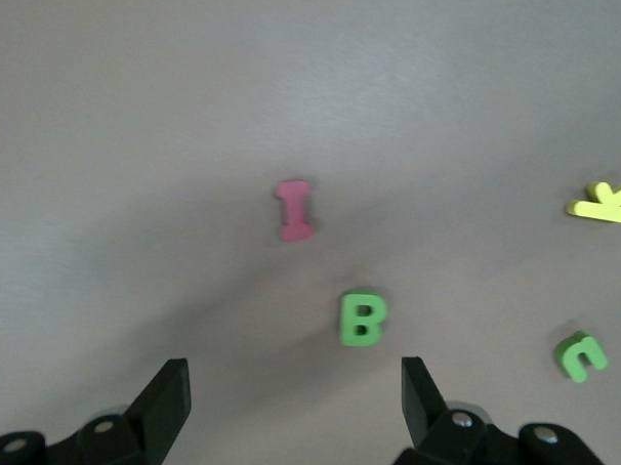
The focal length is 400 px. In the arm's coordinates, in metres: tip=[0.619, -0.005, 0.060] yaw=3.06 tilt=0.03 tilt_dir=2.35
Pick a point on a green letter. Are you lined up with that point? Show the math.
Green letter: pixel (364, 310)
Going straight down, the gripper lands at: (299, 309)
Gap right in the picture ≈ 0.037 m
Gap up in the picture ≈ -0.001 m
Picture right, in the arm's axes = (cos(yaw), sin(yaw)) = (cos(3.06), sin(3.06)) = (-0.997, 0.082)
Picture up, in the arm's axes = (-sin(yaw), cos(yaw)) = (-0.082, -0.997)
Move = gap right · picture right + gap up · picture up = 0.037 · (-0.997, 0.082) + (-0.001) · (-0.082, -0.997) = (-0.037, 0.004) m
Goal = tip + move = (0.619, -0.005) + (-0.037, 0.004) = (0.582, -0.001) m
Distance to move = √((-0.037)² + 0.004²) = 0.037 m
Lined up (within 0.02 m)? 0.037 ≥ 0.02, so no
